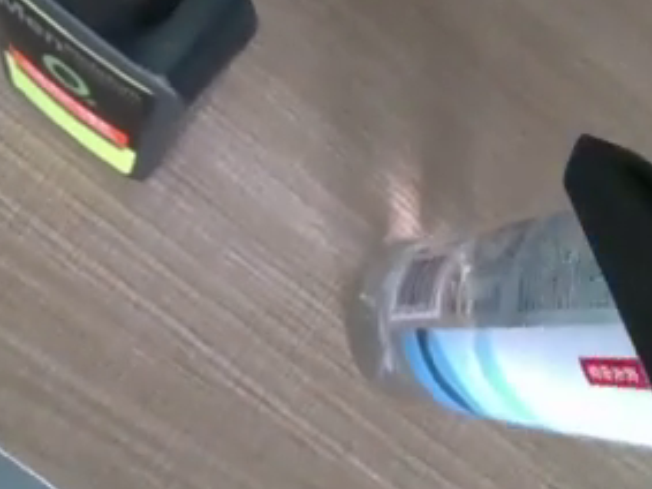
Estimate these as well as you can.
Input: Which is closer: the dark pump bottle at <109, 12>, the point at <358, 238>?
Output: the dark pump bottle at <109, 12>
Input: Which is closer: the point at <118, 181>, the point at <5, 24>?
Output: the point at <5, 24>
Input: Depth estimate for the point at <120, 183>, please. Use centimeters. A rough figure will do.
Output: about 26 centimeters
